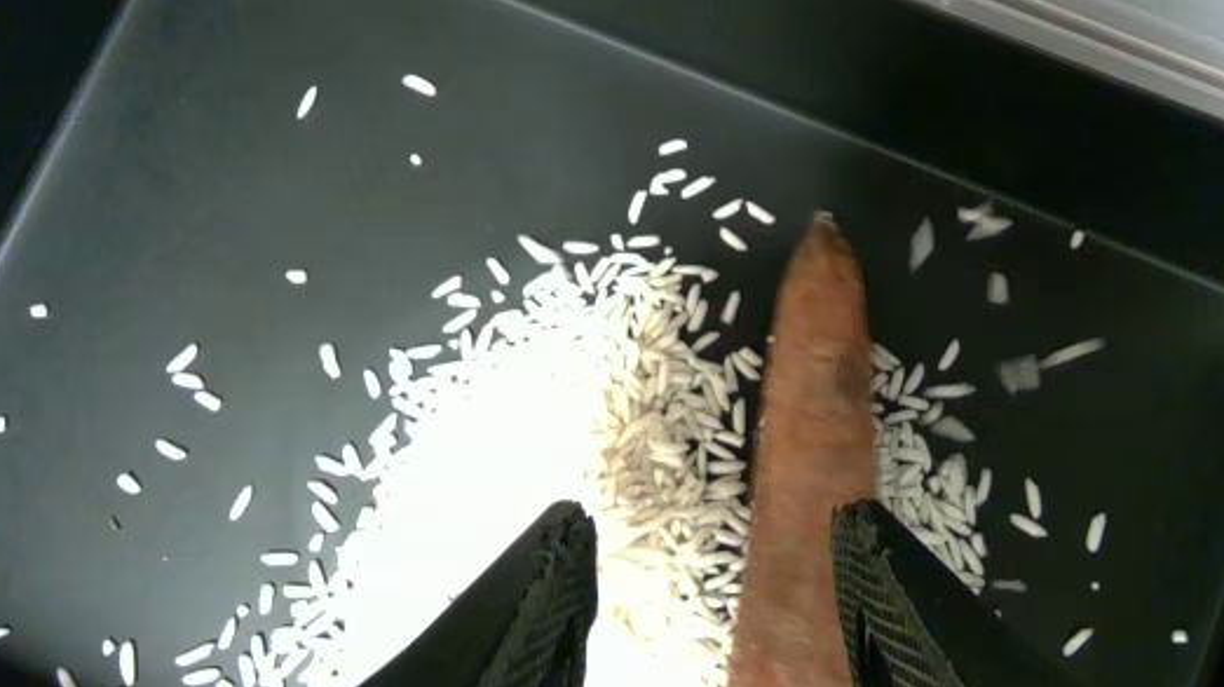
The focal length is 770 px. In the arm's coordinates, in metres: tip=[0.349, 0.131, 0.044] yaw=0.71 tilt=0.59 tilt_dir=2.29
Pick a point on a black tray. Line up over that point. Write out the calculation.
Black tray: pixel (198, 191)
Where the gripper would land: (704, 483)
Error right in the image: about -0.102 m
Error up in the image: about 0.056 m
Image right, in the arm's axes = (cos(yaw), sin(yaw)) = (cos(0.71), sin(0.71)) = (0.758, 0.652)
Image up, in the arm's axes = (-sin(yaw), cos(yaw)) = (-0.652, 0.758)
Move = error right * image right + error up * image up = -0.102 * (0.758, 0.652) + 0.056 * (-0.652, 0.758) = (-0.114, -0.024) m
Goal = tip + move = (0.349, 0.131) + (-0.114, -0.024) = (0.235, 0.107) m
Distance to move = sqrt((-0.114)^2 + (-0.024)^2) = 0.116 m
Lined up to begin with (within 0.02 m)? 0.116 >= 0.02, so no
